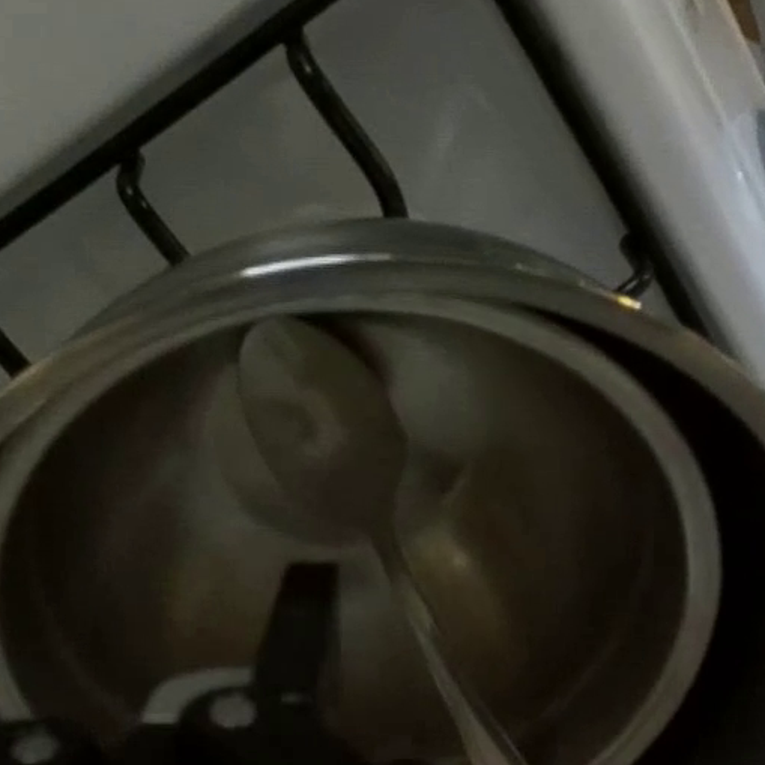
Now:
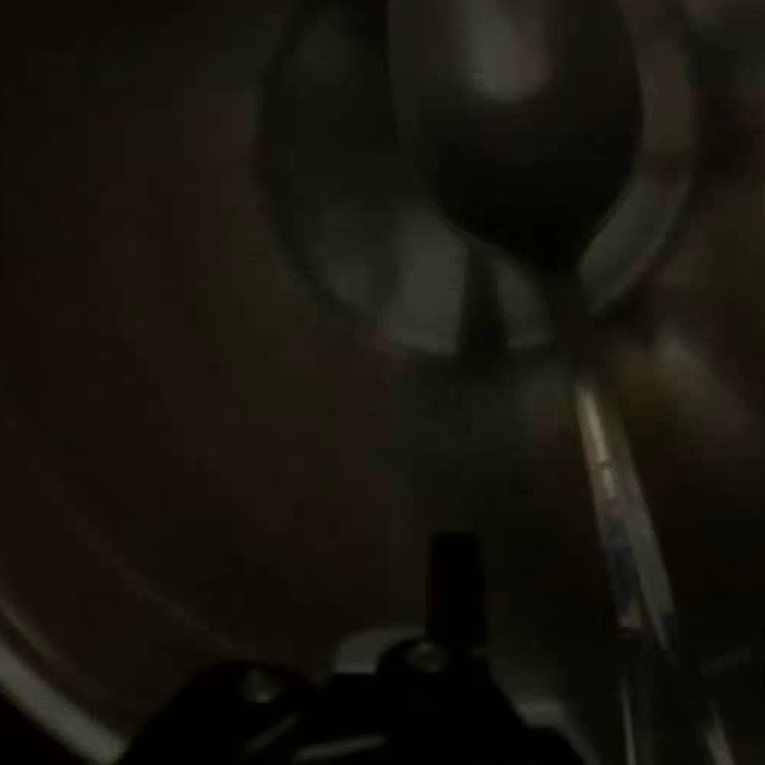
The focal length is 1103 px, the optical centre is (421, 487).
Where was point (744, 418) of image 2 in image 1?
[515, 574]
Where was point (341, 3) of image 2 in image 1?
[215, 435]
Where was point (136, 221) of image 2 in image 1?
[151, 586]
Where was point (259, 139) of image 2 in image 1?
[200, 513]
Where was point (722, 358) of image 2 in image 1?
[493, 542]
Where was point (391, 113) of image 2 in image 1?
[264, 473]
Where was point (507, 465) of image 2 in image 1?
[394, 633]
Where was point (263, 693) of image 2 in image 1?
on the gripper
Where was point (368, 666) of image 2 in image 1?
on the gripper
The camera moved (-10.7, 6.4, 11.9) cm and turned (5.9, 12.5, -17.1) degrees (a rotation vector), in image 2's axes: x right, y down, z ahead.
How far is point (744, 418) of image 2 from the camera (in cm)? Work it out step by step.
In image 1: (515, 574)
Lens distortion: small
Without the rotation = (515, 574) rotated by (-5.9, -12.5, 17.1) degrees = (228, 678)
Disparity in x = 228 − 744 = -516 px
Pixels from centre = 228 − 421 = -193 px
Depth = (focal length × move right − pixels from centre × move ahead) / disparity = (1103 × (-10.7) − (-193) × 11.9) / (-516) = (-11802.1 − (-2296.7)) / (-516) = -9505.4 / (-516) = 18.4 cm
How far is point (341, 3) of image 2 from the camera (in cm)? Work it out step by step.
In image 1: (215, 435)
Lens distortion: small
Without the rotation = (215, 435) rotated by (-5.9, -12.5, 17.1) degrees = (-35, 448)
Disparity in y = 448 − 3 = 445 px
Pixels from centre = 448 − 487 = -39 px
Depth = (focal length × move down − pixels from centre × move ahead) / disparity = (1103 × 6.4 − (-39) × 11.9) / 445 = (7059.2 − (-464.1)) / 445 = 7523.3 / 445 = 16.9 cm
